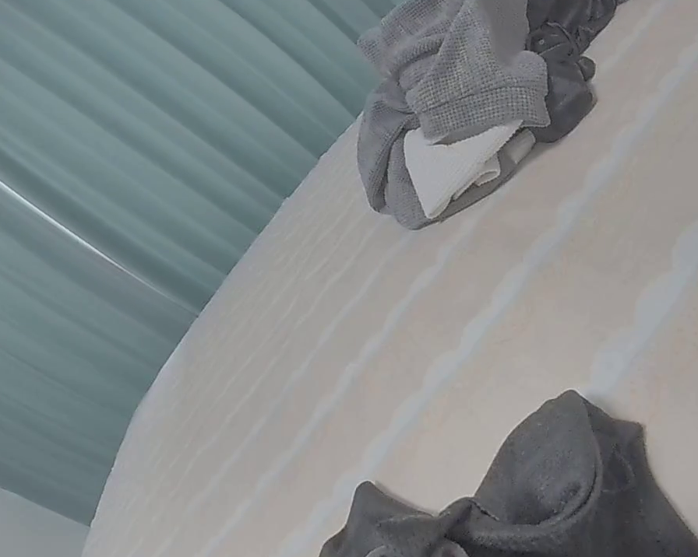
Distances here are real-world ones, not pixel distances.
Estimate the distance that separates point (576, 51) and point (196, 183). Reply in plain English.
Point (196, 183) lies at a distance from point (576, 51) of about 141.3 centimeters.
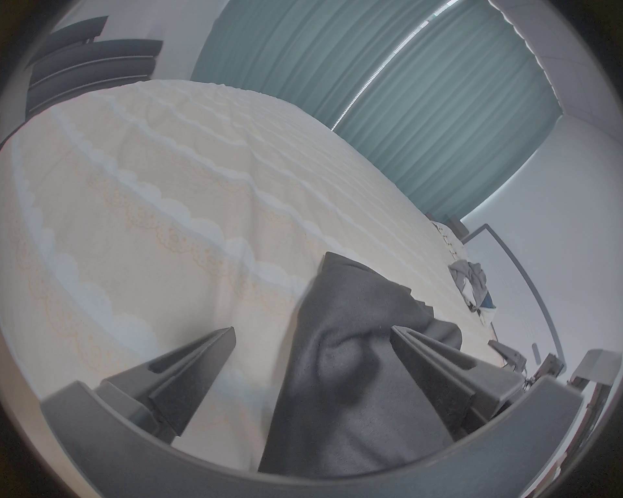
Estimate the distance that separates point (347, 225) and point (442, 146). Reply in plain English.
Point (442, 146) lies at a distance from point (347, 225) of about 172.7 centimeters.
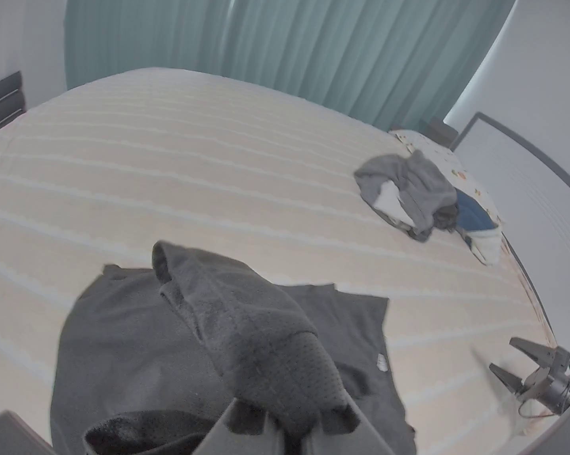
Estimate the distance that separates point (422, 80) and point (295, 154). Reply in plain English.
Point (295, 154) lies at a distance from point (422, 80) of about 146.8 centimeters.
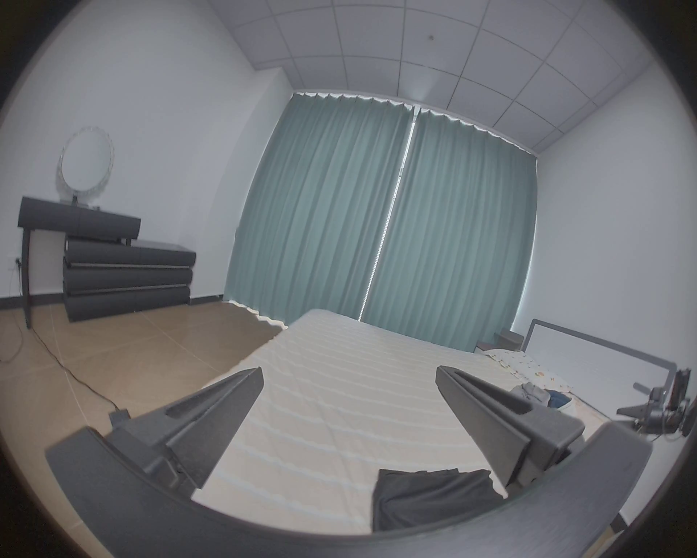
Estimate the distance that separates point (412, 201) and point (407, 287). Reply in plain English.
Point (407, 287) lies at a distance from point (412, 201) of about 86.1 centimeters.
